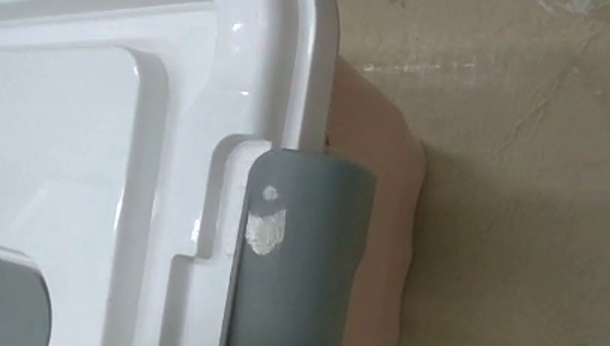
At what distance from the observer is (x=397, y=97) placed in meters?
0.293

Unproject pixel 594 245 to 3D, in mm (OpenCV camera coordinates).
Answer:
(104, 27, 245)

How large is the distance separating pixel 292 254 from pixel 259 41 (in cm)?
4.7

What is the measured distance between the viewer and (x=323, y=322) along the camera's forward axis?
0.131 metres

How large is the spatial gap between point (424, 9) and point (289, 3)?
159 millimetres

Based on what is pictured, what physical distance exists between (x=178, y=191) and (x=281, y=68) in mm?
36

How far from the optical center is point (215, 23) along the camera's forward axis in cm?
15.7

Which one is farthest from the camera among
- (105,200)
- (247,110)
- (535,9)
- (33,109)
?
(535,9)

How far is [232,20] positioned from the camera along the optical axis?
0.488ft

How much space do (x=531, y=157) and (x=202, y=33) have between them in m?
0.154

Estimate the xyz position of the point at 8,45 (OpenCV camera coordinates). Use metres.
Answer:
(-0.092, -0.039, 0.198)

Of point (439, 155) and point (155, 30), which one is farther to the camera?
point (439, 155)

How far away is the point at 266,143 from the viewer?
140 mm

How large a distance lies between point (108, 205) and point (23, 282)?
3.9 cm

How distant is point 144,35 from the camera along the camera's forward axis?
17.0 cm

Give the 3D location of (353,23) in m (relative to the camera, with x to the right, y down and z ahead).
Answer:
(0.021, -0.067, 0.310)

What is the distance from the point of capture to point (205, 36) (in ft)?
0.518

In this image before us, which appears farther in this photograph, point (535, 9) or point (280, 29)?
point (535, 9)

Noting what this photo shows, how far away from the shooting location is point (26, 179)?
17.8cm

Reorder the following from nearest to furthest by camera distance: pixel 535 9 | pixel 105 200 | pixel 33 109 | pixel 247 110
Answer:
1. pixel 247 110
2. pixel 105 200
3. pixel 33 109
4. pixel 535 9

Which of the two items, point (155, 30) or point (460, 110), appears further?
point (460, 110)

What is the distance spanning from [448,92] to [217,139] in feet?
0.531

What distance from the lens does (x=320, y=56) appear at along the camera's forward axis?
0.480ft
